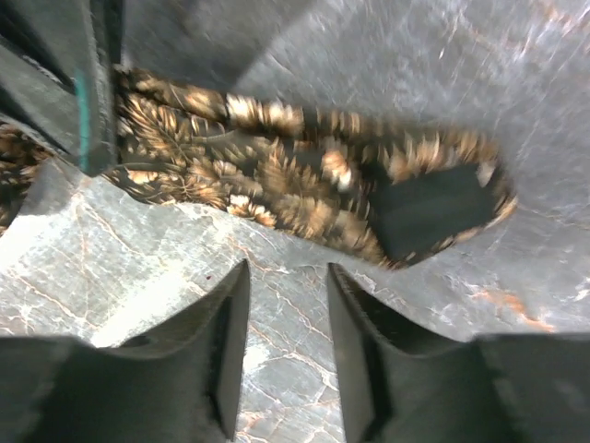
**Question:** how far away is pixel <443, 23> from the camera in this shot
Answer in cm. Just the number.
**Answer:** 13.3

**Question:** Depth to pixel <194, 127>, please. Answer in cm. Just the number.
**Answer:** 11.4

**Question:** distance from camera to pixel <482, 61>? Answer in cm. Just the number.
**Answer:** 13.6

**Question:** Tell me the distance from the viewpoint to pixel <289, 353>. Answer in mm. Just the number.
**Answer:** 203

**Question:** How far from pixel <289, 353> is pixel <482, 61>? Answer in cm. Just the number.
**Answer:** 16.8

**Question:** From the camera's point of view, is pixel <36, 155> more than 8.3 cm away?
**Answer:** yep

